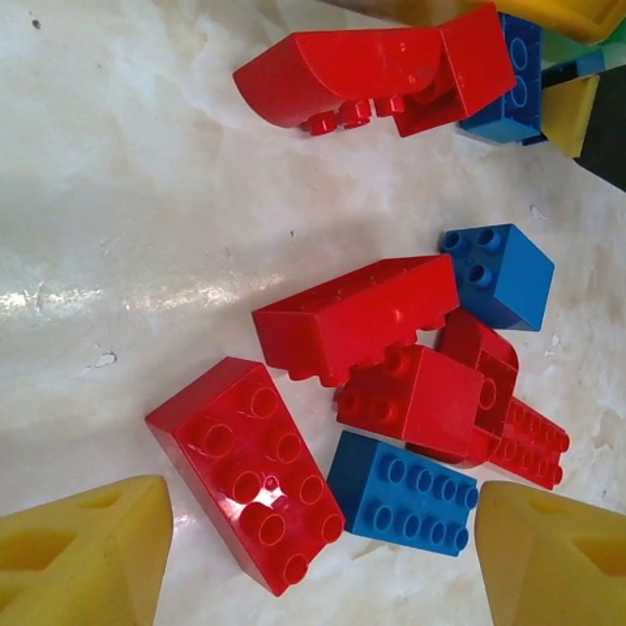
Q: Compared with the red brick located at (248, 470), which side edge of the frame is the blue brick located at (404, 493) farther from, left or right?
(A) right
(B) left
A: B
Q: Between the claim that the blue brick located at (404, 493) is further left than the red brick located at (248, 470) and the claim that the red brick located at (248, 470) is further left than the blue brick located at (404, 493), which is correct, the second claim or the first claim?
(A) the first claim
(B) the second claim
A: B
